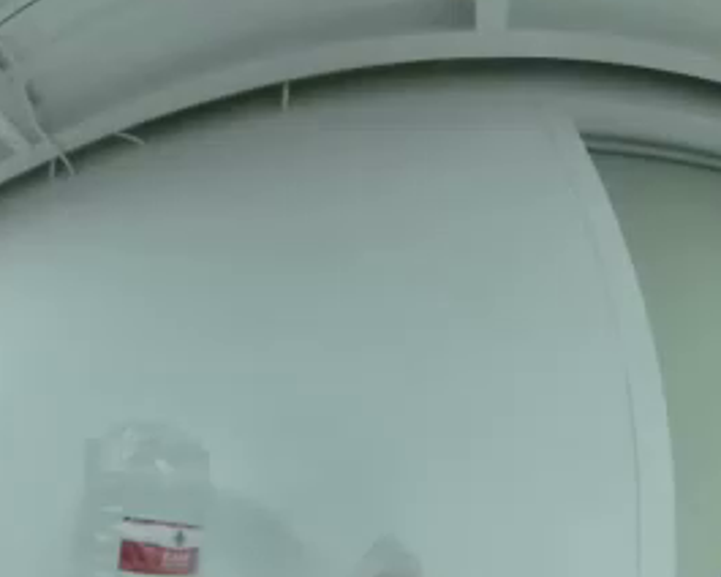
Of the spot at (93, 401) and the spot at (297, 69), the one nearer the lens is the spot at (93, 401).
Of the spot at (512, 232) and the spot at (4, 96), the one farther from the camera is the spot at (4, 96).
The distance between the lens and the spot at (227, 349) is 1.05 meters.
The real-world distance between the spot at (534, 551) and the spot at (93, 401) is approximately 1.20 meters.
